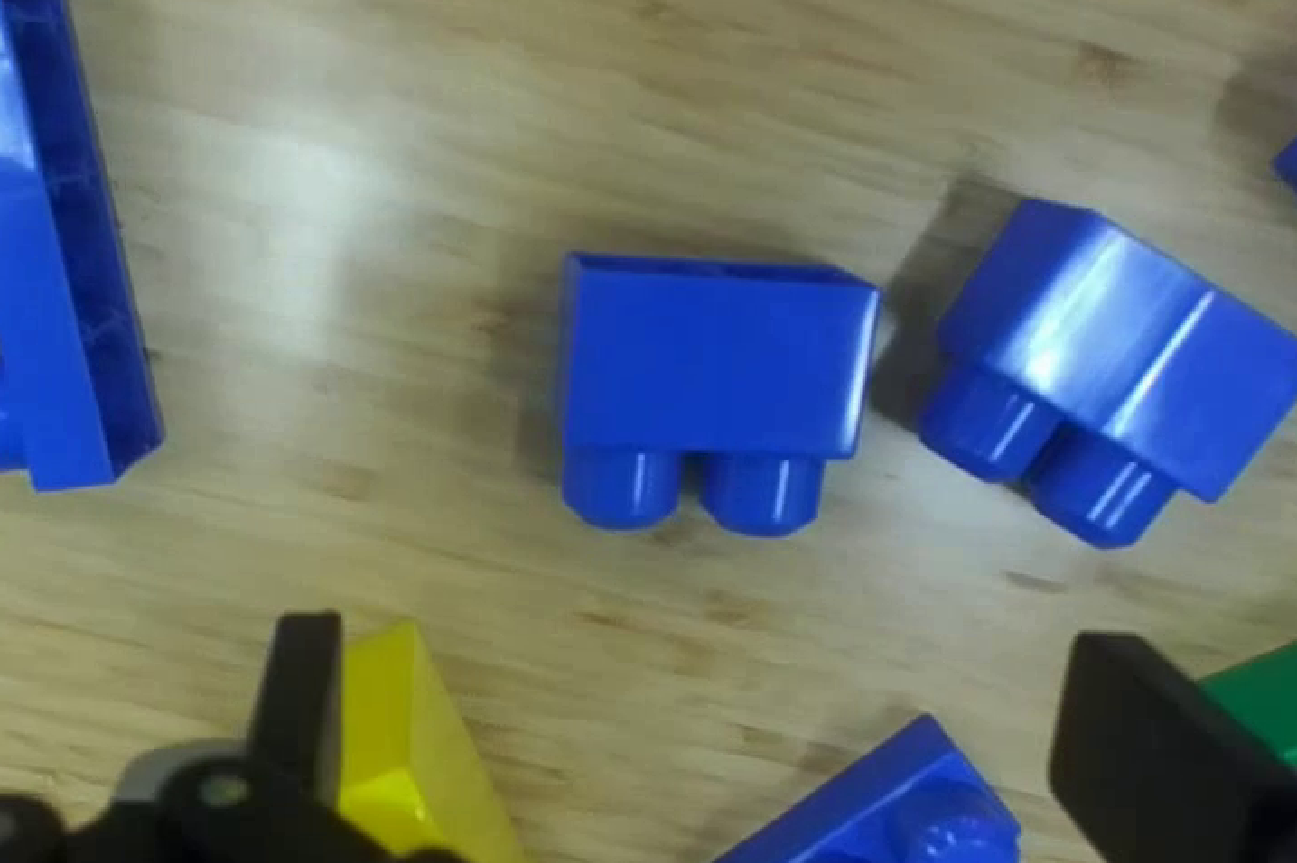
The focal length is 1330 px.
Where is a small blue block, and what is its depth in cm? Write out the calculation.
Position in the image: (716, 352)
Edges: (560, 389), (859, 404)
Size in pixels = √((859 - 560)² + (404 - 389)²) = 299 px
Physical size ≈ 6.2 cm
Distance = focal length × physical size / size in pixels = 1330 × 6.2 / 299 = 27.6 cm
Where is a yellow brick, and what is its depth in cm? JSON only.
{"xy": [419, 798], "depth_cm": 26.6}
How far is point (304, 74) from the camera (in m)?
0.289
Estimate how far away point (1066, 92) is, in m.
0.293
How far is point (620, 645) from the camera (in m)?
0.335
